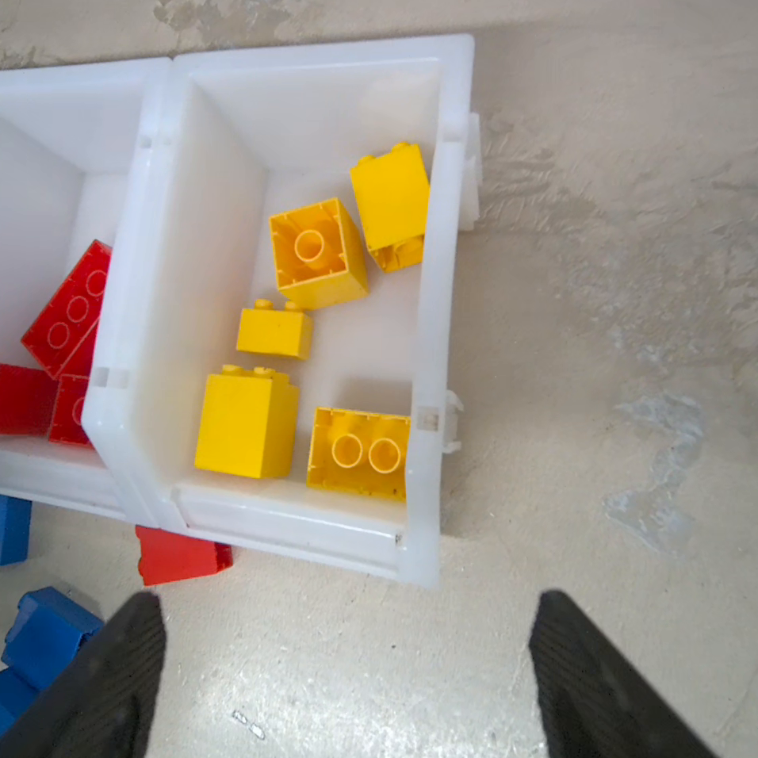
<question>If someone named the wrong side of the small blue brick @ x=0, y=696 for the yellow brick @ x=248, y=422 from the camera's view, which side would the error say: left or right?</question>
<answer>left</answer>
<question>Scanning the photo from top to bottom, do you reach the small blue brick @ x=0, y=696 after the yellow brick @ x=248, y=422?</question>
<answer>yes</answer>
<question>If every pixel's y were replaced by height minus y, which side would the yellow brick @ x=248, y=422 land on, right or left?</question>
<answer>left</answer>
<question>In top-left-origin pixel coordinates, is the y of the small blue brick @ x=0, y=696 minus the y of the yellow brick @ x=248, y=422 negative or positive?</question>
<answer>positive</answer>
